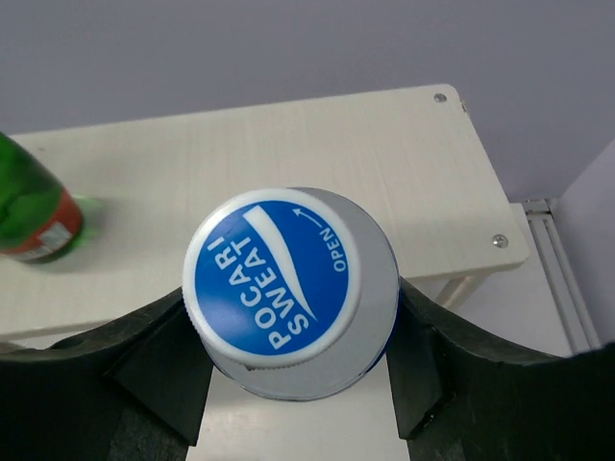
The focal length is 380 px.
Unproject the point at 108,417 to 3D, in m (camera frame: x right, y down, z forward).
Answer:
(-0.037, 0.034, 0.067)

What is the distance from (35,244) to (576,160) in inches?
29.46

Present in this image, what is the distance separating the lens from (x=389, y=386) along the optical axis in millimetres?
565

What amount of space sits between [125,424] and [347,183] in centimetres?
27.2

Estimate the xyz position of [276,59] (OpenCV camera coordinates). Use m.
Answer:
(-0.048, -0.206, 0.457)

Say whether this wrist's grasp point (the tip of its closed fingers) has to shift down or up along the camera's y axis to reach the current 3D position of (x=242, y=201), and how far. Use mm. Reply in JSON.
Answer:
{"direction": "up", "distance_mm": 25}

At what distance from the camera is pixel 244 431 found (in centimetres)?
54.0

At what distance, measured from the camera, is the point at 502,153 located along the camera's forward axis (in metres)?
0.613

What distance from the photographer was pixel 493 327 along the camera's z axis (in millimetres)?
605

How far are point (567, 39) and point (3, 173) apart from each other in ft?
1.858

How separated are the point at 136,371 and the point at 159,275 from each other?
0.228 m

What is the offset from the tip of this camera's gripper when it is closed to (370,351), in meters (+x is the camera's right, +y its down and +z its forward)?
(0.020, 0.014, -0.049)

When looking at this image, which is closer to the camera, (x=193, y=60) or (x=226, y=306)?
(x=226, y=306)

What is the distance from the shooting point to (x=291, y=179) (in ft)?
1.083

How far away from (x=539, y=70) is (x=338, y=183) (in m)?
0.347

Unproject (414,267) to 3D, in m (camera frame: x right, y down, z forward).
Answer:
(0.075, 0.029, 0.286)

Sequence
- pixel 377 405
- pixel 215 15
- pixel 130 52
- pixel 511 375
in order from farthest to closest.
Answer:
pixel 377 405, pixel 130 52, pixel 215 15, pixel 511 375

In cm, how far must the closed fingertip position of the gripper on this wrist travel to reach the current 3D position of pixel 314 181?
18.9

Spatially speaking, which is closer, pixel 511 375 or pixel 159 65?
pixel 511 375

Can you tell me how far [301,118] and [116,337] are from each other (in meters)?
0.316

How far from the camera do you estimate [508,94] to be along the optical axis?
1.674 feet

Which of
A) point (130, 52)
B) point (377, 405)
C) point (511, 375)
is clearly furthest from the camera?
point (377, 405)

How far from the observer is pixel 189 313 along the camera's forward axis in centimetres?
8.7

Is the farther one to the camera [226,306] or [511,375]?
[226,306]

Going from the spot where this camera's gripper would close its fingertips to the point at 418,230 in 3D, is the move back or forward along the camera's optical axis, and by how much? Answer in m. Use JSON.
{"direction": "forward", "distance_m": 0.152}

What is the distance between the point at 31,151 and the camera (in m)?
0.352

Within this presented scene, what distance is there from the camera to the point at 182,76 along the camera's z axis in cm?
47.6
